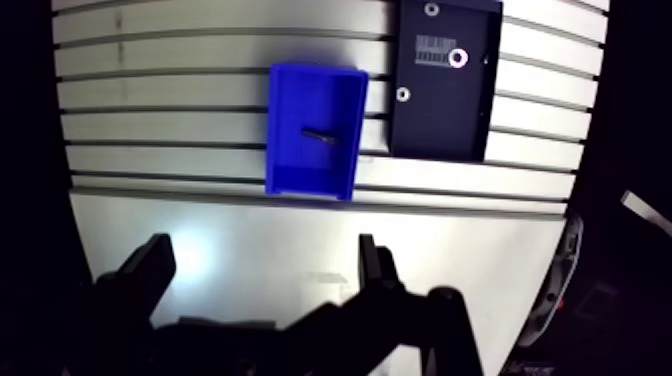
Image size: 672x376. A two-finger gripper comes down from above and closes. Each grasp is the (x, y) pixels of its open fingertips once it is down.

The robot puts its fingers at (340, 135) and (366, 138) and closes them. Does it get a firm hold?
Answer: Yes

